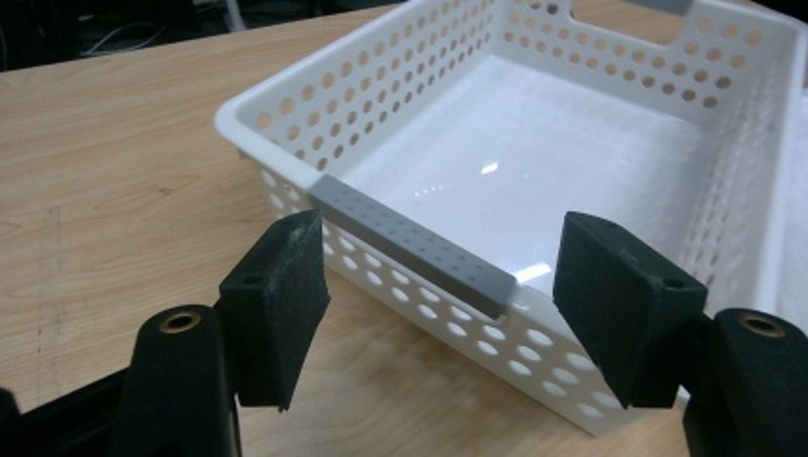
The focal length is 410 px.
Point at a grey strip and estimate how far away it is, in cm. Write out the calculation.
Location: (410, 250)
Opposite edges: (310, 190), (510, 301)
Span in pixels = sqrt((510 - 310)**2 + (301 - 190)**2) = 229 px
True span ~ 7.8 cm
Distance = focal length * true span / span in pixels = 410 * 7.8 / 229 = 14.0 cm
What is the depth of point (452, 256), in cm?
13.3
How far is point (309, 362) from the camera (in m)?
0.190
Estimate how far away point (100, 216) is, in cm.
24.4
